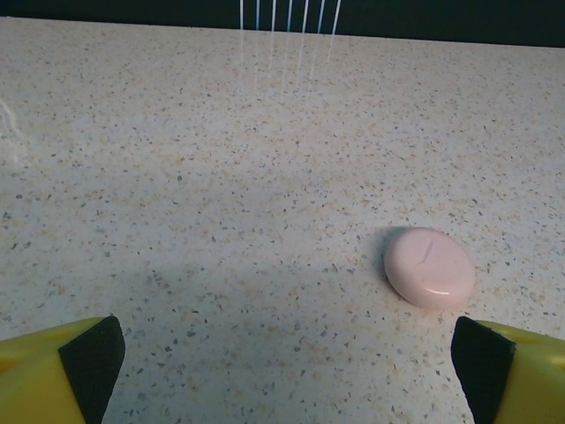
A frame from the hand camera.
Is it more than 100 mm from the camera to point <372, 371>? yes
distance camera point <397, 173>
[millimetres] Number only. 260
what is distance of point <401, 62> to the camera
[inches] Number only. 15.0
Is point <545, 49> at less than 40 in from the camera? yes
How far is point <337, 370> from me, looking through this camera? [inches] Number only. 6.5
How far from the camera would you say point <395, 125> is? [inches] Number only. 11.8
